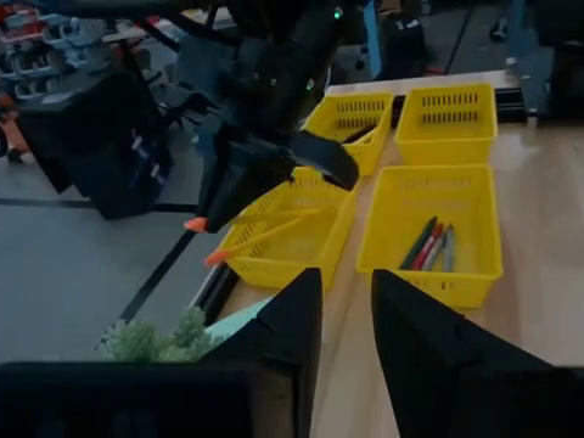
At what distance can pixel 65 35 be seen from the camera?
7.659 ft

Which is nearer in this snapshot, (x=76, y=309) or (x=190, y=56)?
(x=190, y=56)

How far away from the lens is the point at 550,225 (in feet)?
1.230

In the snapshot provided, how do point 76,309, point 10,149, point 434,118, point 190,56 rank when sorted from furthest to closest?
point 10,149 > point 76,309 > point 434,118 > point 190,56

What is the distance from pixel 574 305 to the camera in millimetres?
306

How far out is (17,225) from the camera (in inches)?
96.65

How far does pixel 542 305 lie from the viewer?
1.030 feet

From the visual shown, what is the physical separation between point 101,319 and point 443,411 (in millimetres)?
1817

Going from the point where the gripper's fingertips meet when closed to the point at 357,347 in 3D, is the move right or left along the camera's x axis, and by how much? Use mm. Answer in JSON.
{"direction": "right", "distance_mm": 38}

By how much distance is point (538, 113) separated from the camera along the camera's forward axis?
1.618 ft

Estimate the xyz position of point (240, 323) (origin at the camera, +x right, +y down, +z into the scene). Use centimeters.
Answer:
(-4.2, 8.5, 32.3)

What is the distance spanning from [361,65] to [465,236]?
277.2cm

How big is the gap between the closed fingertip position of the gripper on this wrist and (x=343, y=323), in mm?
257

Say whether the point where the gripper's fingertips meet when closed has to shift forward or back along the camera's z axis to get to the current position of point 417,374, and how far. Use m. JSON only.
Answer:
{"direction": "back", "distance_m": 0.037}

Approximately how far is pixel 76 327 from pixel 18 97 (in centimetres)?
193.3

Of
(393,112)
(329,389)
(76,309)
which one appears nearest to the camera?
(329,389)

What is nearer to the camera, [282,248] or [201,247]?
[282,248]

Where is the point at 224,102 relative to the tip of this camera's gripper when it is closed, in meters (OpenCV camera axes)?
(-0.062, -0.098, 0.160)

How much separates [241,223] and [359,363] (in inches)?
7.41

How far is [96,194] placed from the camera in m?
2.091

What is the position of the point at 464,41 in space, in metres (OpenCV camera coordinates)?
(1.268, -1.303, 2.813)

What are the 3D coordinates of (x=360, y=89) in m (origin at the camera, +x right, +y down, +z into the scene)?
(0.131, -0.245, 0.740)

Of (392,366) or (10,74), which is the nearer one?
(392,366)

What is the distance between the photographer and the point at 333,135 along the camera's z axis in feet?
2.024

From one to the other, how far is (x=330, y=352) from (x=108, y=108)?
2033 mm

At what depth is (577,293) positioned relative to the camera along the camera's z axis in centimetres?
31.3

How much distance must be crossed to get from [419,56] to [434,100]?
98.39 inches
